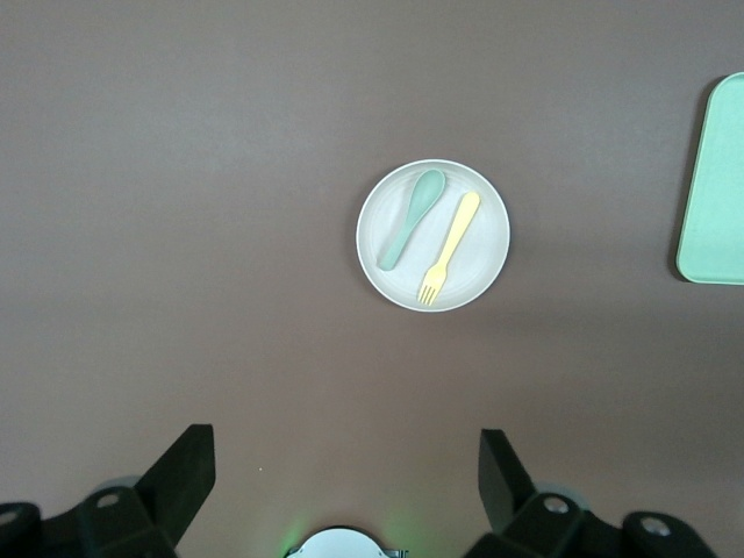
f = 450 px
### In the real world, how wide is the plate at (479,258) (centimetres)?
19.9 centimeters

### How far away from the viewer does the plate at (479,258) sit (centimetres)?
61.0 centimeters

### Tell me the distance between the spoon at (430,185) and the fork at (435,278). I need it in centimetres.
12.4 centimeters

